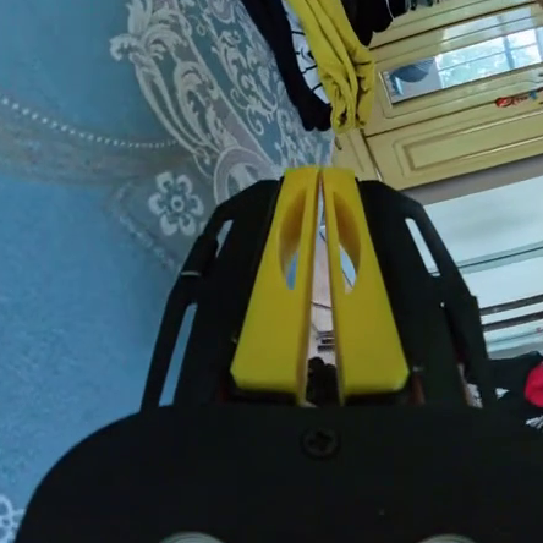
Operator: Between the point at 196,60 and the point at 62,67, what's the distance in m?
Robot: 0.16
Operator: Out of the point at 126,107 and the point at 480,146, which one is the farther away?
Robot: point at 480,146
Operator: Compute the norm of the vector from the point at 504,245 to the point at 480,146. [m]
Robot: 0.79
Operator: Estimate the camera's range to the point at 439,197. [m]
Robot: 1.92
